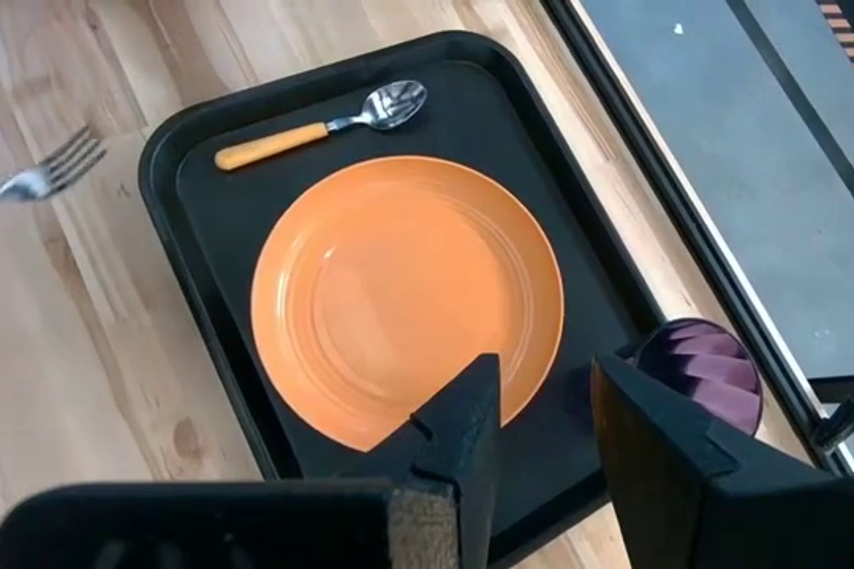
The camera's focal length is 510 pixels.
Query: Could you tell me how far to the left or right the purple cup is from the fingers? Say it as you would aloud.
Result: five inches right
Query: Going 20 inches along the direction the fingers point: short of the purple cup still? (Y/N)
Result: N
